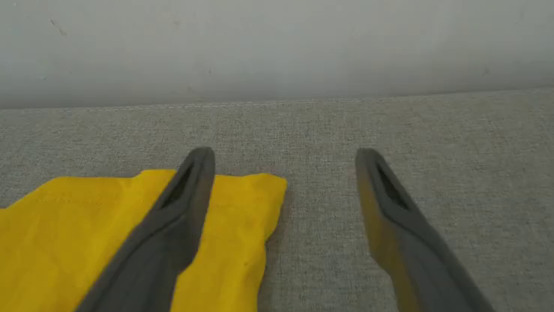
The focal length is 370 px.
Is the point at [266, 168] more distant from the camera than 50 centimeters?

no

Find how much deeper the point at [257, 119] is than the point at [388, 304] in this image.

6.8 centimeters

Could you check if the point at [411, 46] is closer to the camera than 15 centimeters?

no

